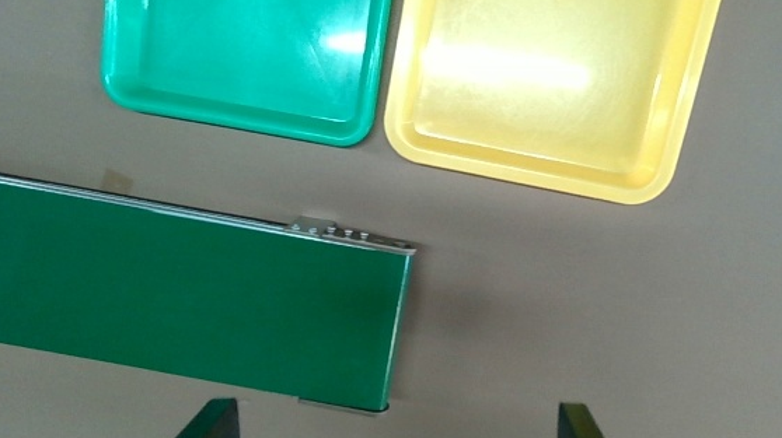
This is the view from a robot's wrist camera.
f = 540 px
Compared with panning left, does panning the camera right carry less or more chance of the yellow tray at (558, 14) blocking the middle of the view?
More.
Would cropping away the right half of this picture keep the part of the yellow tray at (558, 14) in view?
No.
